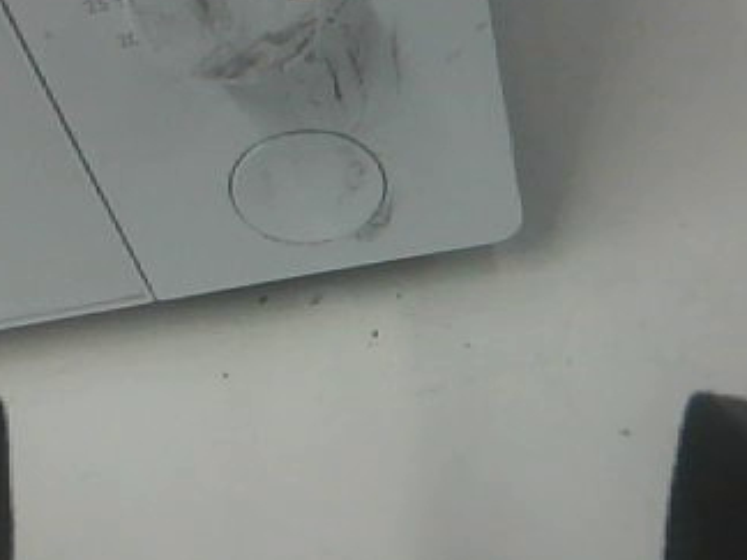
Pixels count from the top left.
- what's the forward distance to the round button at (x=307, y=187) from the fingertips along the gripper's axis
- ~14.2cm
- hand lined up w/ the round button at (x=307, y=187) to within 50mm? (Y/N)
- Y
